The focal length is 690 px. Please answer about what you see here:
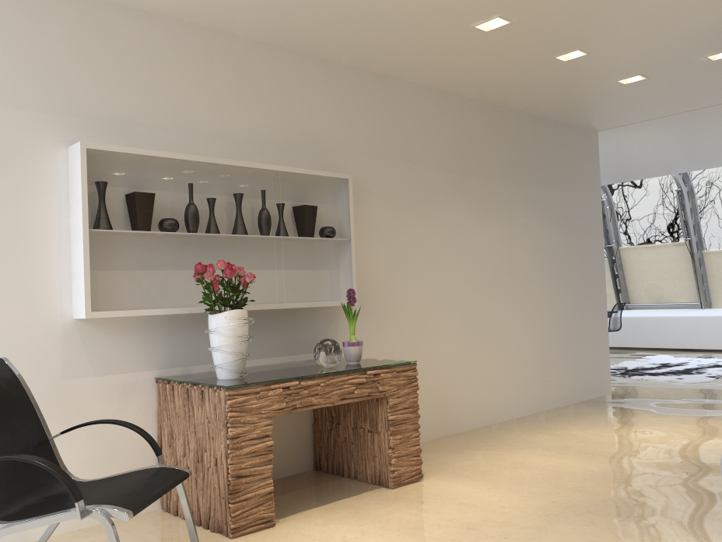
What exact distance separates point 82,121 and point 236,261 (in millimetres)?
1163

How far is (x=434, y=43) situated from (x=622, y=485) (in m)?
3.11

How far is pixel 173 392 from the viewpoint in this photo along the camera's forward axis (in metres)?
3.80

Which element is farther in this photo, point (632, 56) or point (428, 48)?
point (632, 56)

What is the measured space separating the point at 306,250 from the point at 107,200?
1363 mm

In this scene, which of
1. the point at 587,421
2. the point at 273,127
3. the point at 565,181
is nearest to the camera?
the point at 273,127

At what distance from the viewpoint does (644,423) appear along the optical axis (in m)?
5.90

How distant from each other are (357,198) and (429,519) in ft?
8.00

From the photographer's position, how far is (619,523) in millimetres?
3406

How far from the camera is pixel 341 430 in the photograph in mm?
4482

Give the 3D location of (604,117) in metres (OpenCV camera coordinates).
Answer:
(2.49, -1.57, 7.09)

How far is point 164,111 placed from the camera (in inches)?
162

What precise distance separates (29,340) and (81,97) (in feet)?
4.40

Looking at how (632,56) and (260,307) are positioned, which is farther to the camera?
(632,56)

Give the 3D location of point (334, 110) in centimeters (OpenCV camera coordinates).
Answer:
(-20, -116, 504)

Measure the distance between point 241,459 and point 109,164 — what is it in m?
1.70

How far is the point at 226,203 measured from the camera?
416 cm

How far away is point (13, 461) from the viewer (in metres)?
2.83

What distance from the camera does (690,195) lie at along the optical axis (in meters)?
11.9

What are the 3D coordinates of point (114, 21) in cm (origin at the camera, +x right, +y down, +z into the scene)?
(-140, -142, 392)

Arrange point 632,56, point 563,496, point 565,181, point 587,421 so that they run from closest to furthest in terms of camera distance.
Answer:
point 563,496 < point 632,56 < point 587,421 < point 565,181

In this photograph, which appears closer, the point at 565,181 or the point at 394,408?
the point at 394,408

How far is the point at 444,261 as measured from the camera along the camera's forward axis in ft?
19.0
